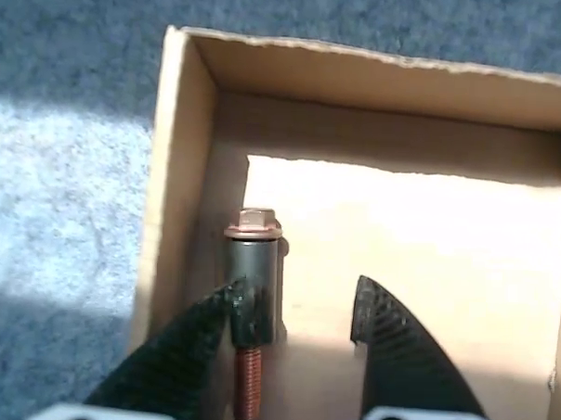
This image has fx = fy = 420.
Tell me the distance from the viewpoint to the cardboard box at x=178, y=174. 11.0 centimeters.
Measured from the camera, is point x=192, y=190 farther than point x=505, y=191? No.
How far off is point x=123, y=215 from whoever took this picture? 14.8 centimeters.
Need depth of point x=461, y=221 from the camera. 15.3 centimeters.
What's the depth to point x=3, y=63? 14.5 centimeters.
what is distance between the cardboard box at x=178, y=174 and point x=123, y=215 4.9 centimeters.
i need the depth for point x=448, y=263 15.3 centimeters.
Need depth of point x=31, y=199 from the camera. 14.6 centimeters.
